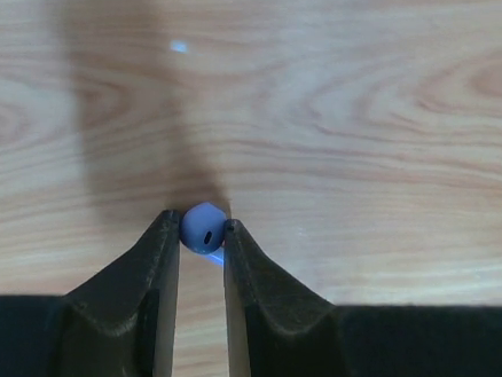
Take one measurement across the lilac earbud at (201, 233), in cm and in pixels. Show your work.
Actual size: about 1.6 cm
Edges: (198, 252), (207, 202)
Size in the image = sqrt((207 - 198)^2 + (252 - 202)^2) = 51 px
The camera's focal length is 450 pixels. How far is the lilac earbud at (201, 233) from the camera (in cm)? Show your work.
Distance = focal length * actual size / size in the image = 450 * 1.6 / 51 = 14.1 cm
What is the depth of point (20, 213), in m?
0.14
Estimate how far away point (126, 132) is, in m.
0.13
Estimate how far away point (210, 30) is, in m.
0.12
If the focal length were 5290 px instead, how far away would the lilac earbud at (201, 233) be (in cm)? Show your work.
Distance = focal length * actual size / size in the image = 5290 * 1.6 / 51 = 166.0 cm
